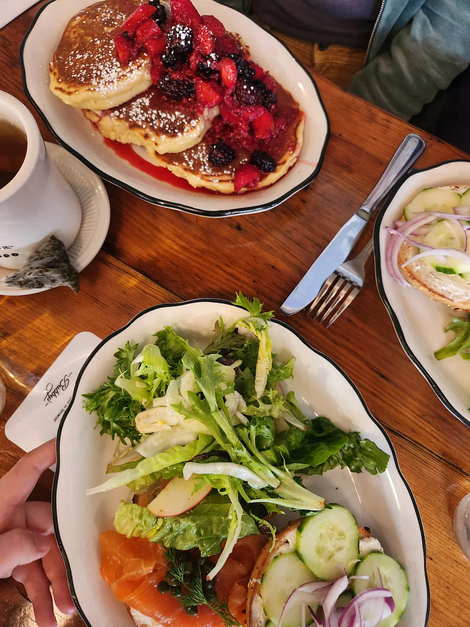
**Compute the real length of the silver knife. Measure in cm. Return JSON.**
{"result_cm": 20.1}

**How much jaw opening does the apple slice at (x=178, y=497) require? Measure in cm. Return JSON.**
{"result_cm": 2.7}

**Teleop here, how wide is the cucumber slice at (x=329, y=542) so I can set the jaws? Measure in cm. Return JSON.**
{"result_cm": 5.0}

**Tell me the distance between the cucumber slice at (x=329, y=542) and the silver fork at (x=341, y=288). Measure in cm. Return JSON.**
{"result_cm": 21.4}

